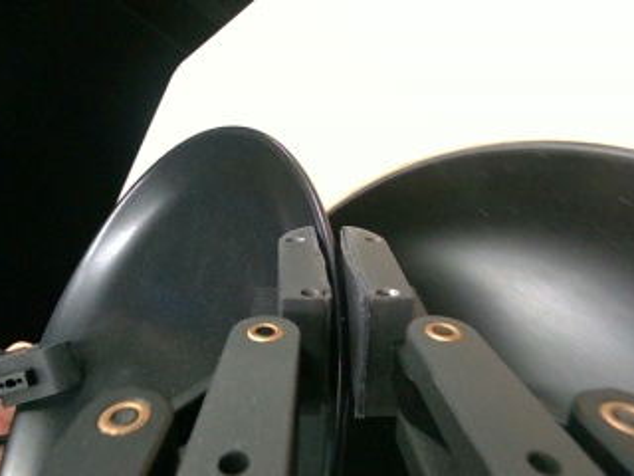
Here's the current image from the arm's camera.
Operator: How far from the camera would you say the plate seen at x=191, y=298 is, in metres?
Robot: 0.188 metres.
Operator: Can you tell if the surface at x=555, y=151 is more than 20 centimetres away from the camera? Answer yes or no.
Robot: No.
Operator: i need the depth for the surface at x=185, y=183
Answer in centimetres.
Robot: 20.7 centimetres.
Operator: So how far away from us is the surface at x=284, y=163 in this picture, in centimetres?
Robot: 15.6 centimetres.
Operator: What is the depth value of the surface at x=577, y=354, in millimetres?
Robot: 127 millimetres.
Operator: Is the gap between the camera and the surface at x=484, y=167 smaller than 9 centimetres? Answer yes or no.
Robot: No.
